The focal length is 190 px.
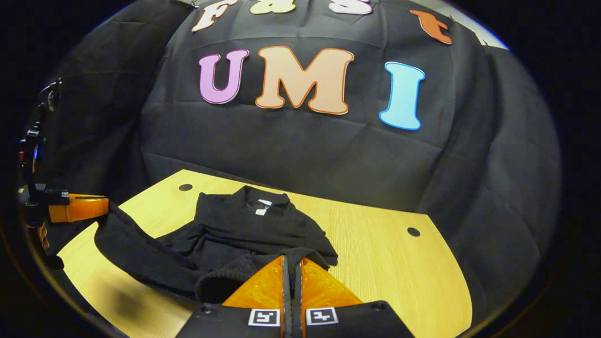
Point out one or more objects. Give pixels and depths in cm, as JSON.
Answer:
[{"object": "table", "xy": [392, 267], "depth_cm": 34.9}, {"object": "garment", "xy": [250, 224], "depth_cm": 41.0}]

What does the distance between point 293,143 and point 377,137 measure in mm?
320

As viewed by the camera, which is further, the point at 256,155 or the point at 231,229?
the point at 256,155

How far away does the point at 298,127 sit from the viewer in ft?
2.296

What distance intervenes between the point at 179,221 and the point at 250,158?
1.458 feet

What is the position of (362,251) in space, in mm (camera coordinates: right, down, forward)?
(159, 223, 406)

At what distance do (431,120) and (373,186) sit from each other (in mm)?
388

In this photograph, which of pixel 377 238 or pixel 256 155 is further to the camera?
pixel 256 155

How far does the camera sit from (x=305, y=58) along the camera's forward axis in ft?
1.982

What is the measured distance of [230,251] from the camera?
330mm

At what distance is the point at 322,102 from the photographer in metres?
0.657

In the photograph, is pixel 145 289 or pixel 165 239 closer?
pixel 145 289

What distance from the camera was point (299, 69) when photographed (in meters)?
0.622

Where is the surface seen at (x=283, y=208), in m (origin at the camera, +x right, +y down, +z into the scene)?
(-0.047, 0.123, 0.512)

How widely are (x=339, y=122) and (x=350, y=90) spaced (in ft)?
0.493

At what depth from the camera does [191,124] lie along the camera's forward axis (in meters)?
0.791

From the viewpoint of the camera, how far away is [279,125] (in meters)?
0.713

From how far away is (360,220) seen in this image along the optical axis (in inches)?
21.34
